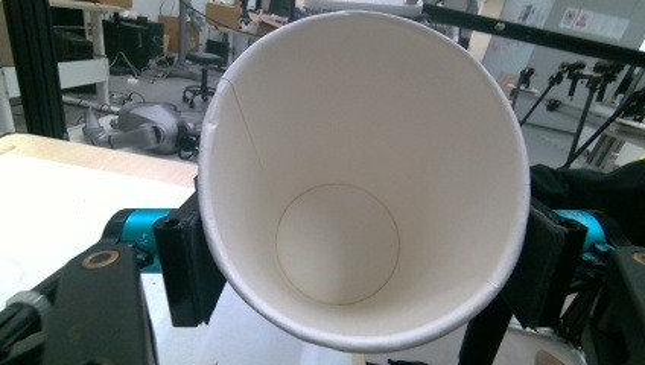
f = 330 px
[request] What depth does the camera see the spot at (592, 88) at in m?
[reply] About 1.42 m from the camera.
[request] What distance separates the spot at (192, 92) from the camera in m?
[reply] Close to 3.04 m.
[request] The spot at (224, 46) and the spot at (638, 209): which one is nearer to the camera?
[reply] Should be the spot at (638, 209).
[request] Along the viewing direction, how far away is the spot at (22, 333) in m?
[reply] 0.05 m.
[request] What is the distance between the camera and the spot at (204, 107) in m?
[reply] Its depth is about 2.96 m.
